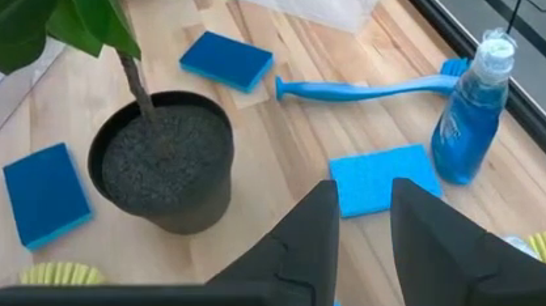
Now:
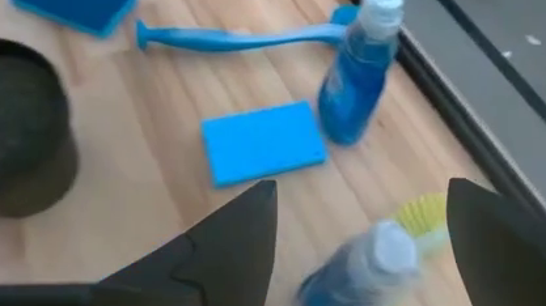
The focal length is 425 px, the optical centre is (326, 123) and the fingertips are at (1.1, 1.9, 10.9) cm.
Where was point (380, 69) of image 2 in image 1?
[494, 112]
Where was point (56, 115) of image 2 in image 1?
[226, 150]
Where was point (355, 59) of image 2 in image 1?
[470, 103]
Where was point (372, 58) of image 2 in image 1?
[487, 101]
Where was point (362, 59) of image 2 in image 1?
[477, 103]
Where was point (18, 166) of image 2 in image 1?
[199, 189]
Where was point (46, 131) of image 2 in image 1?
[218, 162]
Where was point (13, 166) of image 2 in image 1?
[195, 189]
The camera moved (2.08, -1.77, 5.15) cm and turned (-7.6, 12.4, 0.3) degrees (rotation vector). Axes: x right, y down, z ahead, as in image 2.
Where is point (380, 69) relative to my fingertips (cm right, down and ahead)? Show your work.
In image 1: (494, 112)
Lens distortion: small
Corrected for the turn = (494, 112) rotated by (7.6, -12.4, -0.3) degrees = (396, 57)
Parallax in x = 396 − 380 = 16 px
Pixels from centre = 396 − 326 = 70 px
Depth = (focal length × move right − pixels from centre × move ahead) ÷ parallax = (425 × 2.08 − 70 × 5.15) ÷ 16 = (884 − 360.5) ÷ 16 = 523.5 ÷ 16 = 32.7 cm
Right of the camera = (x − centre x) × depth ÷ focal length = (380 − 326) × 32.7 ÷ 425 = 4.2 cm
Down from the camera = (y − centre y) × depth ÷ focal length = (69 − 123) × 32.7 ÷ 425 = -4.2 cm
From the fingertips = (right, down, depth) − fingertips = (4.2, -4.2, 32.7) − (1.1, 1.9, 10.9) = (3.1, -6.1, 21.8) cm
Between the fingers? no
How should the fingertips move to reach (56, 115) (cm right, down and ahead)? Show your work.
In image 1: (226, 150)
Lens distortion: small
Corrected for the turn = (226, 150) rotated by (7.6, -12.4, -0.3) degrees = (122, 94)
Parallax in x = 122 − 56 = 66 px
Pixels from centre = 122 − 326 = -204 px
Depth = (focal length × move right − pixels from centre × move ahead) ÷ parallax = (425 × 2.08 − (-204) × 5.15) ÷ 66 = (884 − (-1050.6)) ÷ 66 = 1934.6 ÷ 66 = 29.3 cm
Right of the camera ≈ -18.8 cm
Down from the camera ≈ -0.6 cm
From the fingertips = (right, down, depth) − fingertips = (-18.8, -0.6, 29.3) − (1.1, 1.9, 10.9) = (-19.9, -2.5, 18.4) cm
Between the fingers? no
